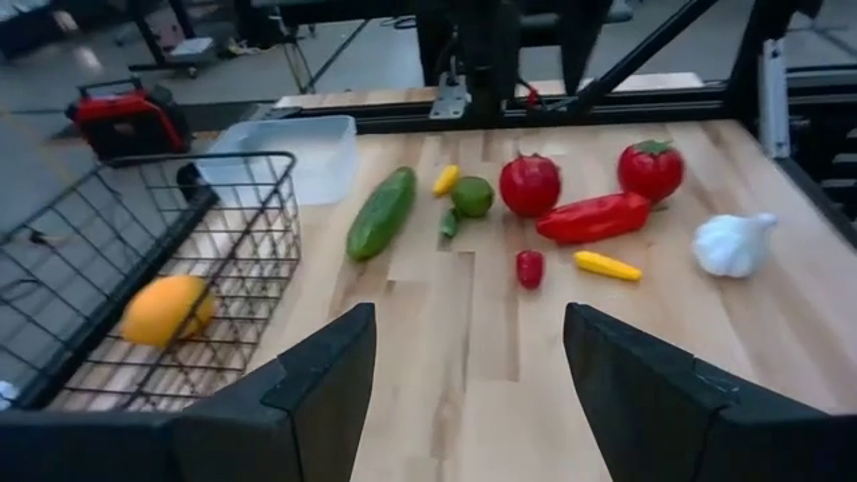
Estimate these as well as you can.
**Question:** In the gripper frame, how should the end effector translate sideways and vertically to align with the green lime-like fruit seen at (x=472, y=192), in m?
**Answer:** Right: 0.034 m, then down: 0.057 m

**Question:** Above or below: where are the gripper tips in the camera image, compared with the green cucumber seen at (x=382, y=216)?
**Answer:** Below

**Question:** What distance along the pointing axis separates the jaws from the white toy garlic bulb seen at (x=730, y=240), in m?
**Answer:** 0.268 m

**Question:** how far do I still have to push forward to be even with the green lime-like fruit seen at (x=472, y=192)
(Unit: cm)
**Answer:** 38.9 cm

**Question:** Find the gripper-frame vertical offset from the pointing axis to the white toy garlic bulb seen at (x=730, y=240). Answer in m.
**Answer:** Down: 0.072 m

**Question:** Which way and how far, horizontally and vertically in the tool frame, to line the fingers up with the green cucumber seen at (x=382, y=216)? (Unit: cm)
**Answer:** Left: 6.7 cm, then down: 7.9 cm

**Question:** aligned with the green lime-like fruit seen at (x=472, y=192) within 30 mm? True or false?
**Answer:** False

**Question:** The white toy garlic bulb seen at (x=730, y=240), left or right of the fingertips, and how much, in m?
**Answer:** Right: 0.256 m

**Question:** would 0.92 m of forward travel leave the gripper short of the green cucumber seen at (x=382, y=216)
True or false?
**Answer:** False

